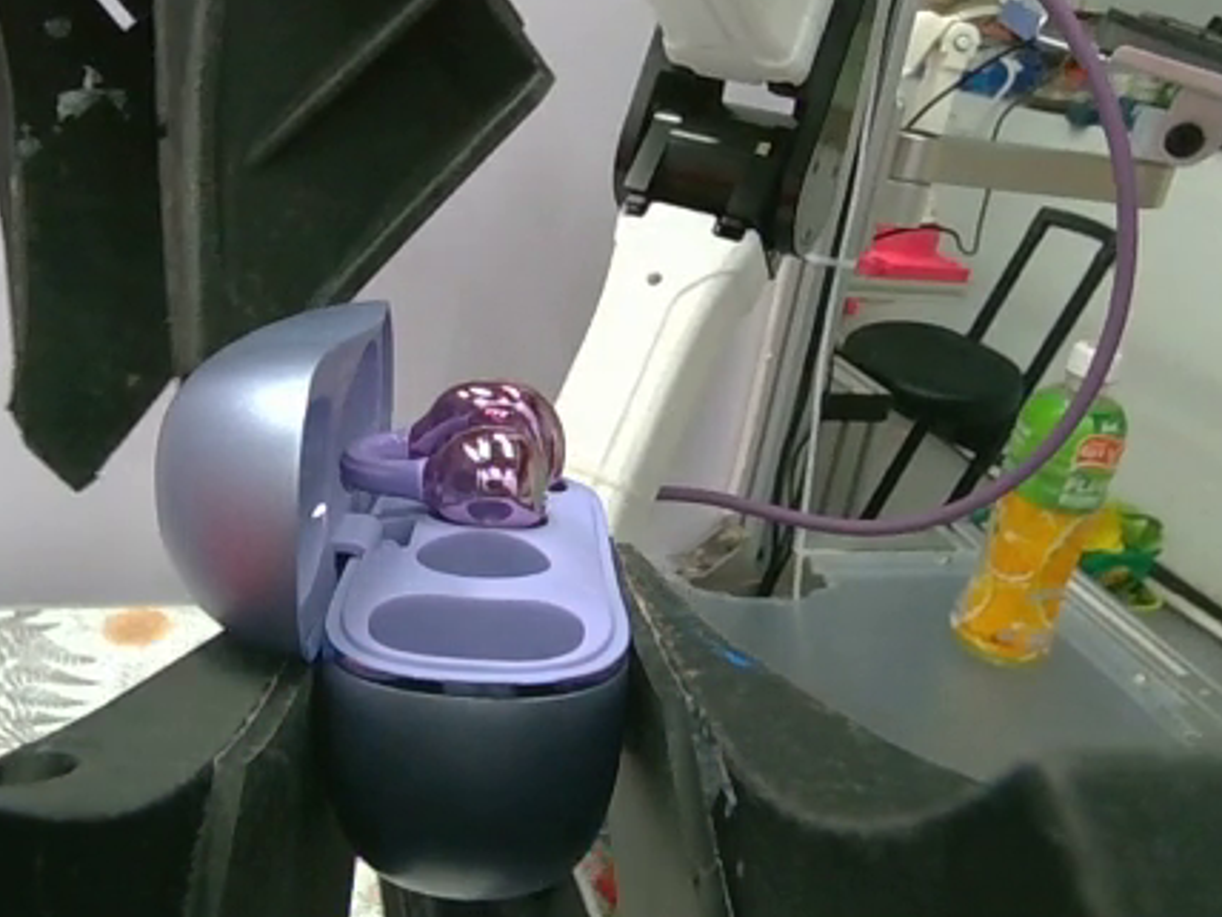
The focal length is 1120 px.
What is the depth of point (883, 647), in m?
0.756
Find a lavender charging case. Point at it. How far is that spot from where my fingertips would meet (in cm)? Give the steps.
Where the fingertips would meet: at (484, 557), depth ≈ 14.9 cm
Lavender charging case: at (469, 652), depth ≈ 9.6 cm
Ahead = object depth - fingertip depth = 9.6 - 14.9 = -5.3 cm
Right of the fingertips ≈ -0.1 cm
Down from the fingertips ≈ 0.2 cm
Distance = √(ahead² + right² + down²) = √((-5.3)² + (-0.1)² + 0.2²) = 5.3 cm
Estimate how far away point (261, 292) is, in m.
0.156
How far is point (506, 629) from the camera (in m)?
0.097
